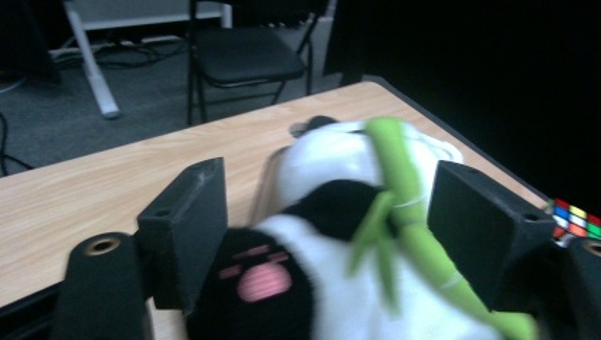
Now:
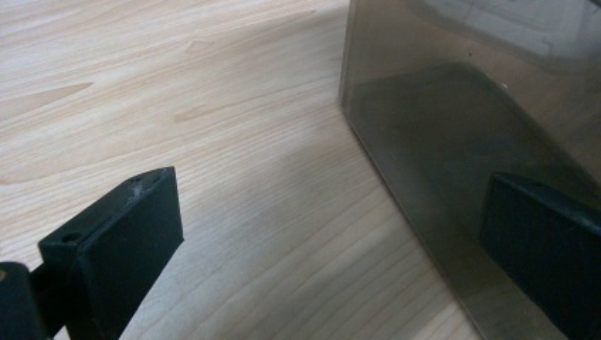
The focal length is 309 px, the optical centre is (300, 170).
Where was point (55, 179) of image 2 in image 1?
out of view
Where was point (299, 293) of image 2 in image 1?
out of view
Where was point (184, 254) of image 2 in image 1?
out of view
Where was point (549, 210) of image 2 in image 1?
on the gripper
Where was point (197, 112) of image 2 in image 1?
hidden
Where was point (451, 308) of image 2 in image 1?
out of view
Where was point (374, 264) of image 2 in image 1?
out of view
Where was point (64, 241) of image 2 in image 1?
on the gripper
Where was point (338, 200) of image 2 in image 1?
out of view
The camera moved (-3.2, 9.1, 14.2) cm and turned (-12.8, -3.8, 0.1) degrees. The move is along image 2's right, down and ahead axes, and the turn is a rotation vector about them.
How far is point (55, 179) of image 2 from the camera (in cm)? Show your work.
Same point in image 1: out of view, so can't triangulate
Estimated depth ≈ 15.7 cm
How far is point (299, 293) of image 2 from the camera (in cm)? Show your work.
Same point in image 1: out of view, so can't triangulate
Estimated depth ≈ 13.8 cm
